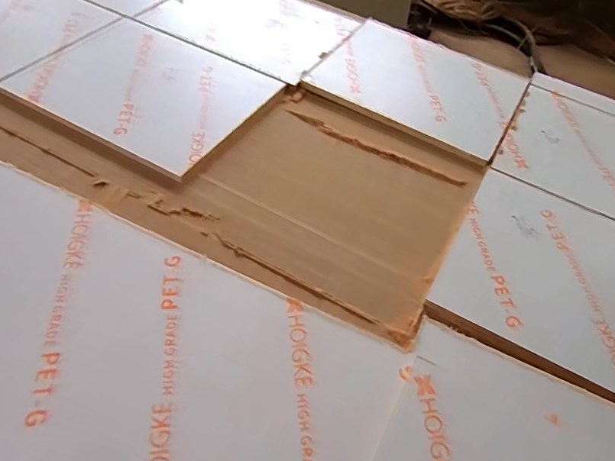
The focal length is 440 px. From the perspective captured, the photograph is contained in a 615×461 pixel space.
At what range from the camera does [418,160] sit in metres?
0.880

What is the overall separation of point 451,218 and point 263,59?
0.603 m

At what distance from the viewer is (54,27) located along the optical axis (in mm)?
1182

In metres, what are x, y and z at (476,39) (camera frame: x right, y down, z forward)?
(1.026, -1.158, 2.561)

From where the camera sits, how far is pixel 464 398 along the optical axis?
56.2 cm

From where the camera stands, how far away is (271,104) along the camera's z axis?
3.158 ft

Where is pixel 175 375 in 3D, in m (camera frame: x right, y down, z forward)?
(-0.171, 0.191, 0.602)

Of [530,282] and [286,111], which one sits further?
[286,111]

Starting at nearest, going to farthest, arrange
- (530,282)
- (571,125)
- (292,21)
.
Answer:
(530,282)
(571,125)
(292,21)

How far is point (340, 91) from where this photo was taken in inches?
38.55

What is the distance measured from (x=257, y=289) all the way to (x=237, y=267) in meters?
0.058

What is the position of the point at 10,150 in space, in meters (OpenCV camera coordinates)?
(-0.568, -0.155, 0.919)

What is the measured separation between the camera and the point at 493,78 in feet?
3.335

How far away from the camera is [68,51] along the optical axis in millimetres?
1022

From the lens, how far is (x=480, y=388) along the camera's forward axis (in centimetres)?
57.0

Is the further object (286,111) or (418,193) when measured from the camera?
(286,111)

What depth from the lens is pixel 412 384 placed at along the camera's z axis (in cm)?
57.4

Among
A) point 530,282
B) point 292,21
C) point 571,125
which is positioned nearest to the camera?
point 530,282

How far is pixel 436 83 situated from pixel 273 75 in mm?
376

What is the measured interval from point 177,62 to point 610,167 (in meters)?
0.963

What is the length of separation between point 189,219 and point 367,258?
31.1 cm

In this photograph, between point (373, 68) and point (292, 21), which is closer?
point (373, 68)

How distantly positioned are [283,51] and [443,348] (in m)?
0.802
